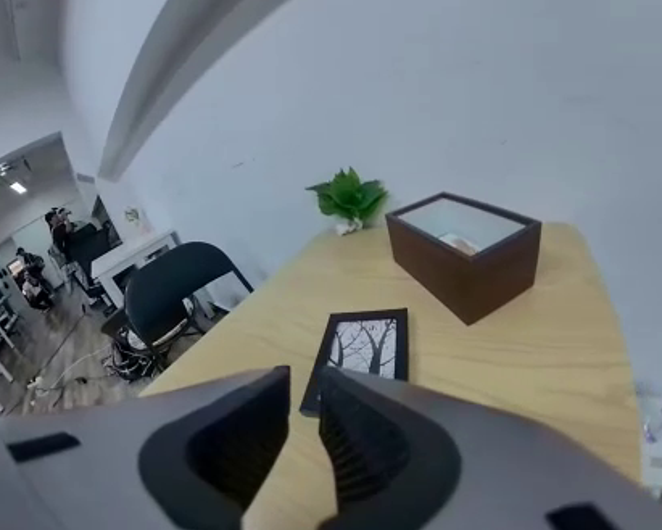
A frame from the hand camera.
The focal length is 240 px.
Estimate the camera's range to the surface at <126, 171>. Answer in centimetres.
I'd say 165.6 cm.
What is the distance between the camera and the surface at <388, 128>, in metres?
The surface at <388, 128> sits about 0.487 m away.
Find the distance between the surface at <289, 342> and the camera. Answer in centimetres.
I'd estimate 37.3 cm.
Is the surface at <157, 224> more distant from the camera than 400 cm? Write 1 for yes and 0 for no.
0
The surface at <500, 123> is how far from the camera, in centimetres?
Approximately 36.7 cm.
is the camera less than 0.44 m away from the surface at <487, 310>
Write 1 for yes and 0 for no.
1
